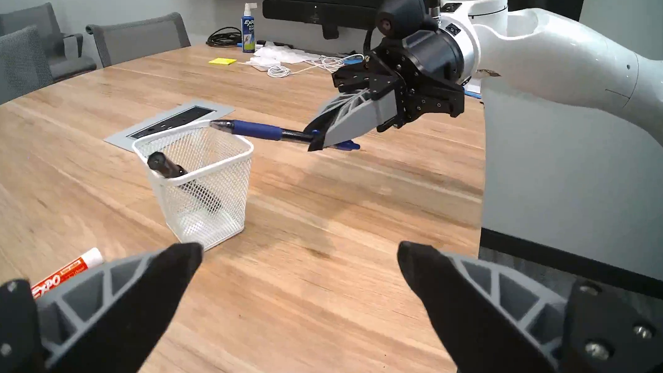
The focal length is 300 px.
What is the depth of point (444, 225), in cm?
37.9
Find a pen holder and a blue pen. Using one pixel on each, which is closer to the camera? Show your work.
Pen holder: at (204, 204), depth ≈ 28.1 cm
Blue pen: at (248, 129), depth ≈ 21.4 cm
Compare the depths: 21.4 < 28.1
Answer: blue pen
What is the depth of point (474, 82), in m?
1.032
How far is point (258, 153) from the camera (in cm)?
50.5
